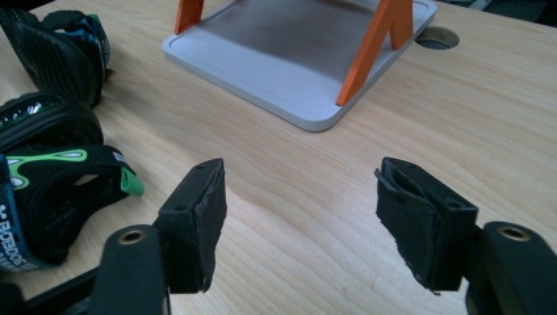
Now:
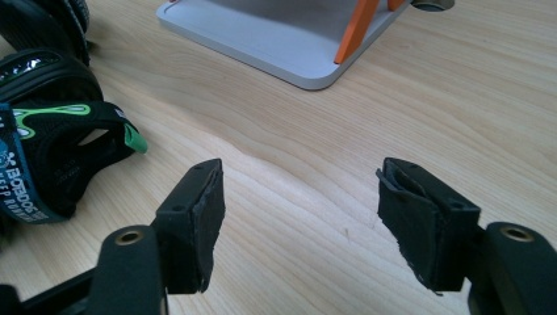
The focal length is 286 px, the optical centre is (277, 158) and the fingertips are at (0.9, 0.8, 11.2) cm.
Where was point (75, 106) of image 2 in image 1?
[72, 152]
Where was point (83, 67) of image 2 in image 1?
[84, 109]
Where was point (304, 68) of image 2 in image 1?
[306, 110]
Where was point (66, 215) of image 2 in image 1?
[56, 263]
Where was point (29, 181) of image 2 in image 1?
[19, 234]
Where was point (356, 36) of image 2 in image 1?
[359, 76]
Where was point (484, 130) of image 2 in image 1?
[489, 180]
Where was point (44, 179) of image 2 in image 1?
[34, 230]
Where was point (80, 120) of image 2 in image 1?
[76, 166]
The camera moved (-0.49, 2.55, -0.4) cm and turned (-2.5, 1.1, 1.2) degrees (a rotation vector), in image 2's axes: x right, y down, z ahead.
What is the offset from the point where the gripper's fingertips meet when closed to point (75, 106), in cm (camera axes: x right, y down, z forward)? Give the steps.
Same point in image 1: (72, 152)
Lens distortion: small
With the camera's turn undone = (72, 152) rotated by (2.5, -1.1, -1.2) degrees = (63, 144)
Parallax in y = 144 − 106 = 38 px
Pixels from centre = 144 − 158 = -14 px
Depth = (focal length × move down − pixels from centre × move ahead) / parallax = (286 × 2.55 − (-14) × (-0.4)) / 38 = (729.3 − 5.6) / 38 = 723.7 / 38 = 19.0 cm
Right of the camera ≈ -13.6 cm
Down from the camera ≈ -3.5 cm
From the fingertips = (right, down, depth) − fingertips = (-13.6, -3.5, 19.0) − (0.9, 0.8, 11.2) = (-14.5, -4.3, 7.8) cm
Between the fingers? no
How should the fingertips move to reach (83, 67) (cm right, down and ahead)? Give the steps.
Same point in image 1: (84, 109)
Lens distortion: small
With the camera's turn undone = (84, 109) rotated by (2.5, -1.1, -1.2) degrees = (73, 100)
Parallax in y = 100 − 67 = 33 px
Pixels from centre = 100 − 158 = -58 px
Depth = (focal length × move down − pixels from centre × move ahead) / parallax = (286 × 2.55 − (-58) × (-0.4)) / 33 = (729.3 − 23.2) / 33 = 706.1 / 33 = 21.4 cm
Right of the camera ≈ -14.7 cm
Down from the camera ≈ -6.9 cm
From the fingertips = (right, down, depth) − fingertips = (-14.7, -6.9, 21.4) − (0.9, 0.8, 11.2) = (-15.6, -7.7, 10.2) cm
Between the fingers? no
